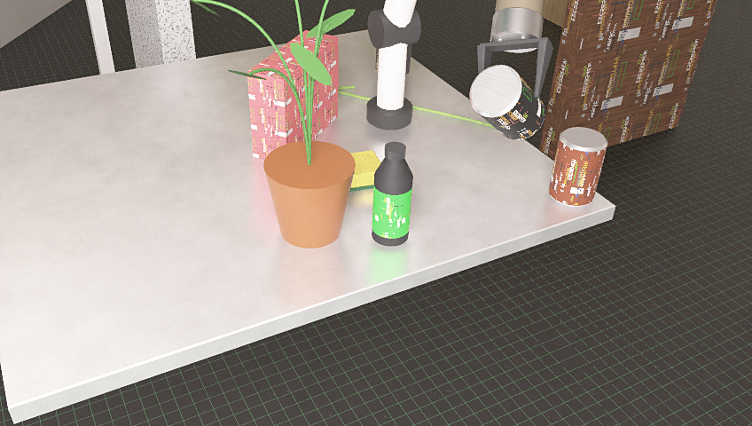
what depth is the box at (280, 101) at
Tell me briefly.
117.3 cm or so.
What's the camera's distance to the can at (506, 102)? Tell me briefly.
Close to 95.8 cm.
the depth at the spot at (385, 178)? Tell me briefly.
Roughly 101.0 cm from the viewpoint.
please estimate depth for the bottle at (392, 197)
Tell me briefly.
Roughly 102.0 cm.
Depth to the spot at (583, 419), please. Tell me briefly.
Maybe 200.0 cm.
